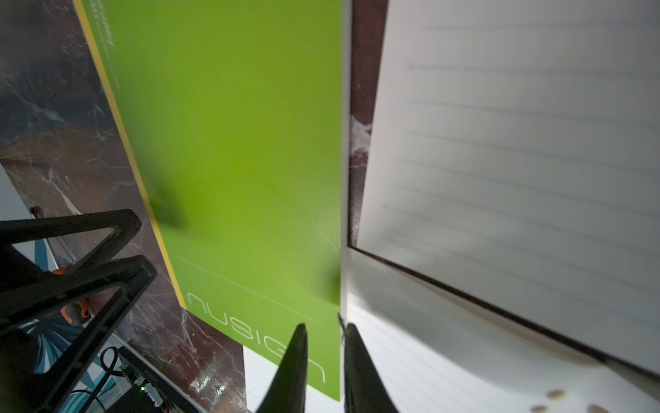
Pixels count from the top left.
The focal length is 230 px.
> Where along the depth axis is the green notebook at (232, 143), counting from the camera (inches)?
4.2 in
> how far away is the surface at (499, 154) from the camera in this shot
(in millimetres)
62 mm
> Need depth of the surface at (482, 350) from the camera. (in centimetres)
8.3 cm
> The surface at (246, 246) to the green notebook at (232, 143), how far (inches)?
2.1 in
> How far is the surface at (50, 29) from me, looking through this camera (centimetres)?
15.1 cm
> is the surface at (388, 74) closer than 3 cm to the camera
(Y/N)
N
